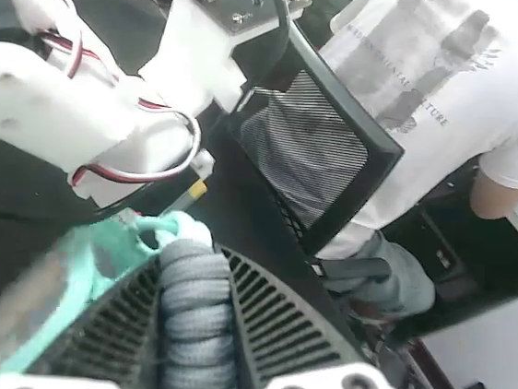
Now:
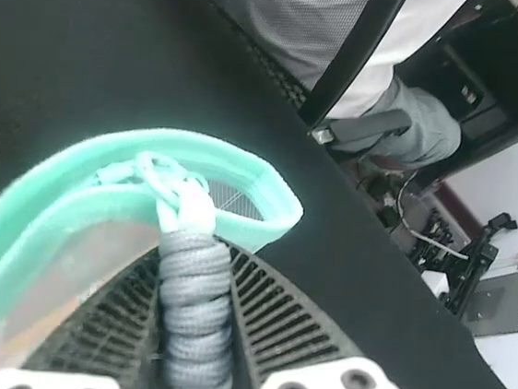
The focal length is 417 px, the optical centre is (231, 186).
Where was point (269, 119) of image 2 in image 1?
[272, 248]
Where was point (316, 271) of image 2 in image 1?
hidden
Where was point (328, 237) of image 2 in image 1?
hidden
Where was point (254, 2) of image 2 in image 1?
[267, 154]
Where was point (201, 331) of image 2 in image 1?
moved
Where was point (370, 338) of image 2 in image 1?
out of view
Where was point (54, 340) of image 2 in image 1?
on the gripper
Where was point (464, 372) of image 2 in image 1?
out of view
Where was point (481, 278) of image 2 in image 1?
out of view
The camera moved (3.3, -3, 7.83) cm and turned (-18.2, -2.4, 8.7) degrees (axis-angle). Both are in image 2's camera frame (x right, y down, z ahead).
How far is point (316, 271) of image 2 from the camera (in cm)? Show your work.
Match in image 1: hidden, so can't triangulate
Depth by eye ~ 41.1 cm
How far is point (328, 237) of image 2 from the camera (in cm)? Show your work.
Match in image 1: hidden, so can't triangulate
Depth by eye ~ 43.7 cm
